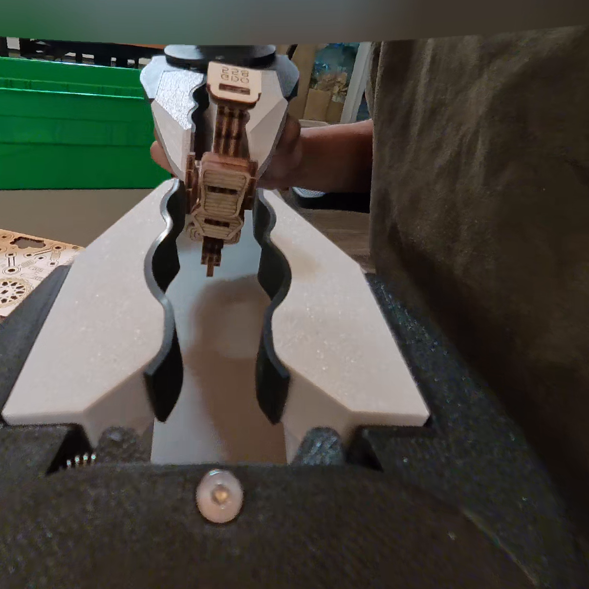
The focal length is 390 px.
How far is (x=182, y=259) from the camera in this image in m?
0.32

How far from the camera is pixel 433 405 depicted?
7.4cm

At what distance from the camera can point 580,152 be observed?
15.5 centimetres

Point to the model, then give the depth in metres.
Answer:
(219, 206), 0.129 metres

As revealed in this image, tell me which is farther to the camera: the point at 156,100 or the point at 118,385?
the point at 156,100

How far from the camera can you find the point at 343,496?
0.188 feet

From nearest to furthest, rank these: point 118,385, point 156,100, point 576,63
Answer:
point 118,385
point 576,63
point 156,100

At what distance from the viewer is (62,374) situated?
0.07 m

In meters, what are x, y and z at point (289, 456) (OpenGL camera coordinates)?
(-0.006, -0.068, -0.189)

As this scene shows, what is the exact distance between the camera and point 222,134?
0.384 feet

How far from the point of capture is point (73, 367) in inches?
2.68

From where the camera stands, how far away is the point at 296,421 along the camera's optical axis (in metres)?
0.08

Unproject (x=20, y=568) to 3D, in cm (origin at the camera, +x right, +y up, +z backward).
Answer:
(-3.1, -3.0, -4.5)

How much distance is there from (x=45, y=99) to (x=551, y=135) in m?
0.37

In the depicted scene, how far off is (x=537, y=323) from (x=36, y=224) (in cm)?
35.3

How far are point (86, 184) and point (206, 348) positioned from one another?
0.26m

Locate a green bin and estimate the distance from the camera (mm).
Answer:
(11,124), 303 mm

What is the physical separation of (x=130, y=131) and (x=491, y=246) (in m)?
0.33
